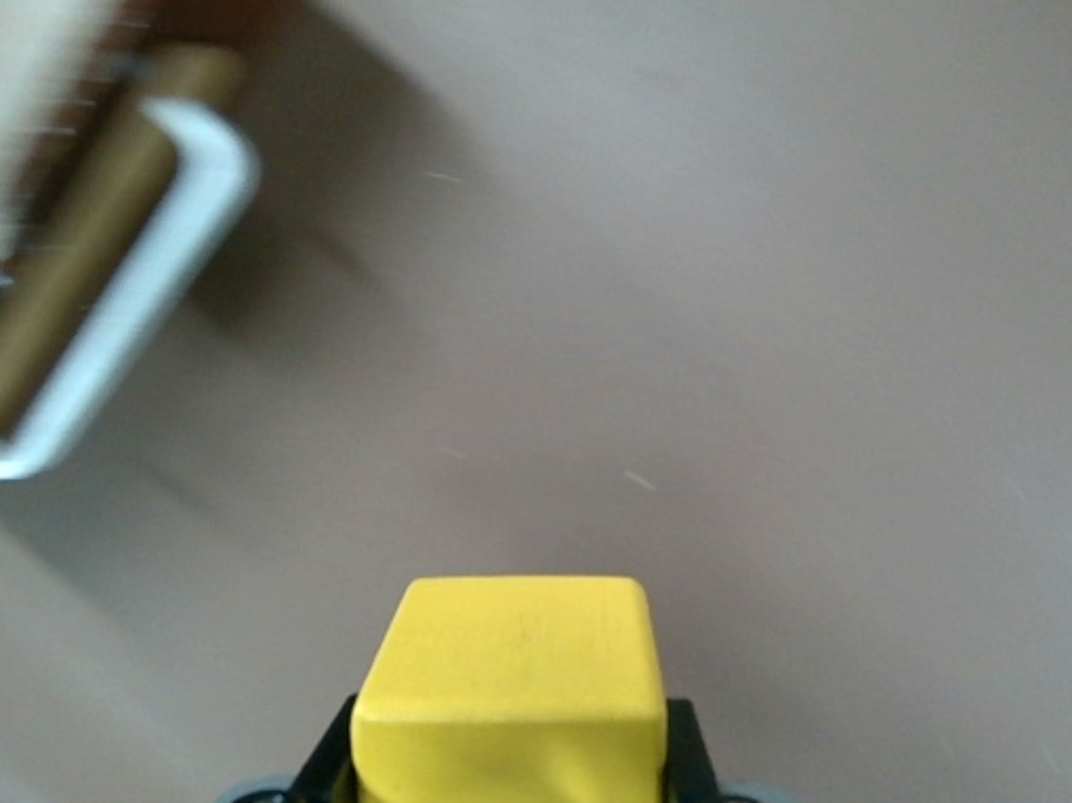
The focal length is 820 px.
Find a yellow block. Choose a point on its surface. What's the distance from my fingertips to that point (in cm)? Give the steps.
Where the fingertips would meet: at (525, 743), depth ≈ 16.4 cm
Yellow block: at (511, 711), depth ≈ 12.7 cm
Ahead = object depth - fingertip depth = 12.7 - 16.4 = -3.7 cm
Right of the fingertips ≈ 0.0 cm
Down from the fingertips ≈ -1.8 cm
Distance = √(ahead² + right² + down²) = √((-3.7)² + 0.0² + (-1.8)²) = 4.1 cm
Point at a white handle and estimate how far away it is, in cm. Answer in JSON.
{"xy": [211, 190], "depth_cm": 29.1}
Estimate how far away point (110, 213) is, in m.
0.286
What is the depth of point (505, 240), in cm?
42.6
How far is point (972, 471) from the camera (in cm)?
41.6
